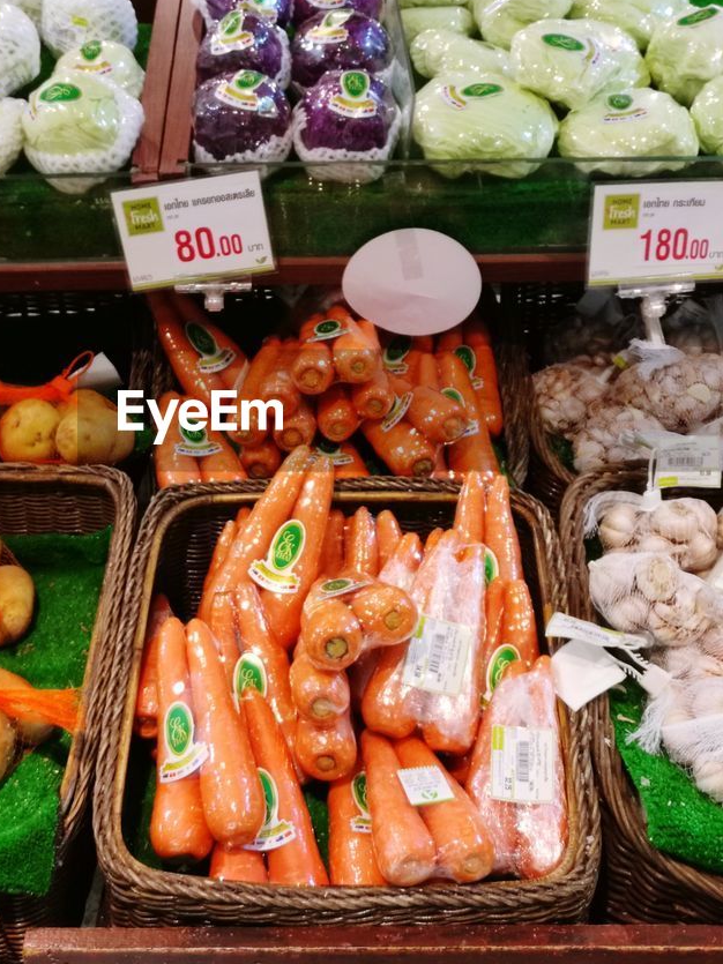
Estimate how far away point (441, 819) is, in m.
1.146
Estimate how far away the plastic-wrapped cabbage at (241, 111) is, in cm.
141.4
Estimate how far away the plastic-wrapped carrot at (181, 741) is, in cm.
122.9
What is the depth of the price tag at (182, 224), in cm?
134.9
